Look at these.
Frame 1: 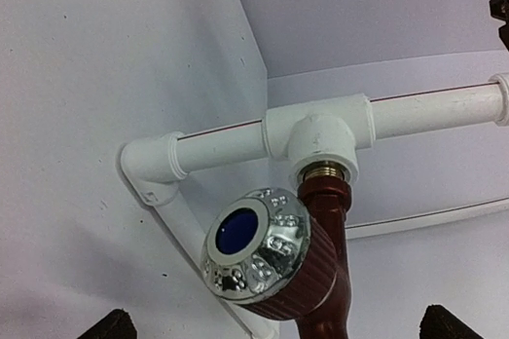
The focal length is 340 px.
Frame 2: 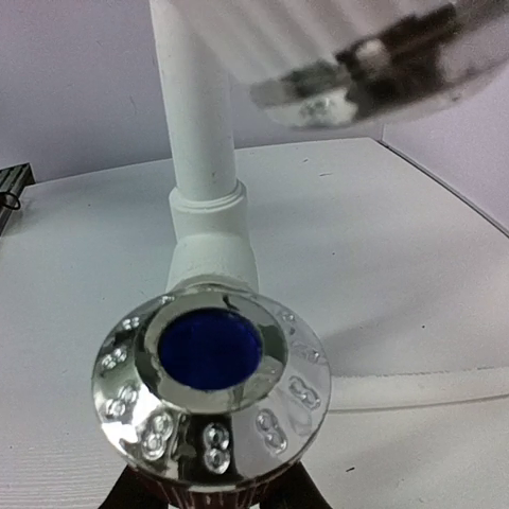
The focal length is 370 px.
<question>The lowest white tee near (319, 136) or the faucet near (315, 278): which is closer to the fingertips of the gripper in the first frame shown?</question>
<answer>faucet</answer>
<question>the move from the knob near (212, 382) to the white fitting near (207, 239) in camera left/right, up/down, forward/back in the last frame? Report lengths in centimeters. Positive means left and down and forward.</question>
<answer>(0.3, -2.9, 8.8)</answer>
